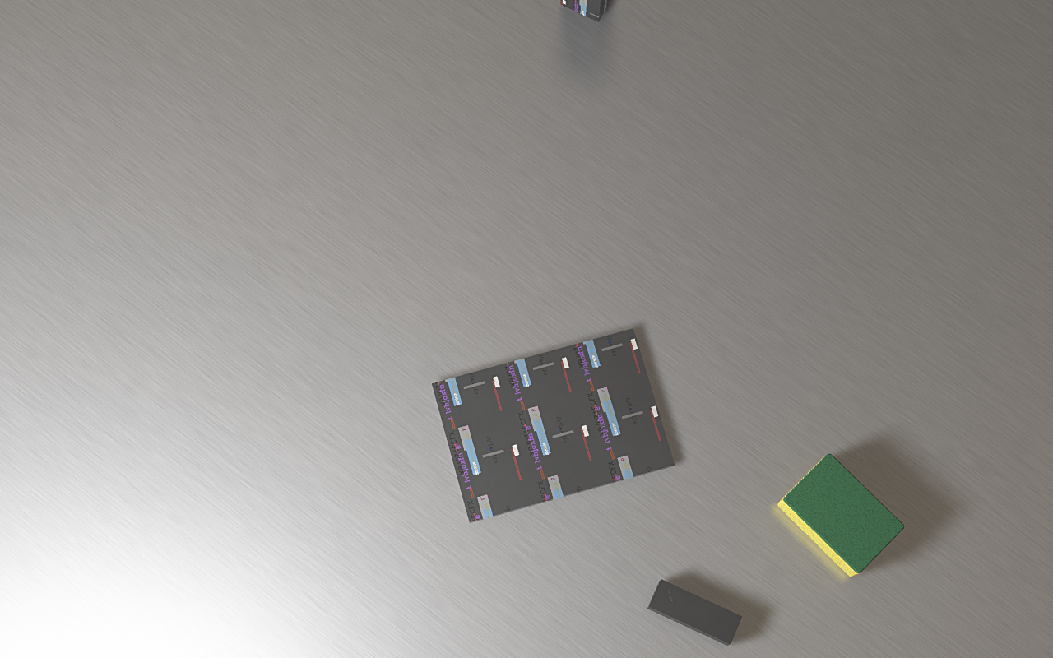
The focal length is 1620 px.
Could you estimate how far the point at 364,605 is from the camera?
58.20 inches

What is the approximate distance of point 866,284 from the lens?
60.93 inches

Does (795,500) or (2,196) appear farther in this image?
(2,196)

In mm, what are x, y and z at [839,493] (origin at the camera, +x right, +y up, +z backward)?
(282, -148, -1460)

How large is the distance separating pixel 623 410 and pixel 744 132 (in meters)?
0.30

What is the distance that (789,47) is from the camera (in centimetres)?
160.6

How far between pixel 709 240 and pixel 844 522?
300 mm

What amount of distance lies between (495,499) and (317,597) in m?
0.19

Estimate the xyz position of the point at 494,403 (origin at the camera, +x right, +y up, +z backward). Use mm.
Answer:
(-30, -70, -1513)

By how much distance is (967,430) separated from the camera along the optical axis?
1.51 meters

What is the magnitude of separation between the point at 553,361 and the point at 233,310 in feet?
1.01

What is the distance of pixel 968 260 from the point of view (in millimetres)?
1553

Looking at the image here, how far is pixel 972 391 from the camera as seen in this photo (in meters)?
1.52

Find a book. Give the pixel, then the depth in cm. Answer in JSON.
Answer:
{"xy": [552, 425], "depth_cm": 150.8}

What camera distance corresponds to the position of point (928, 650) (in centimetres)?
146.6

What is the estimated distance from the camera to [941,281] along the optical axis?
154.8 cm
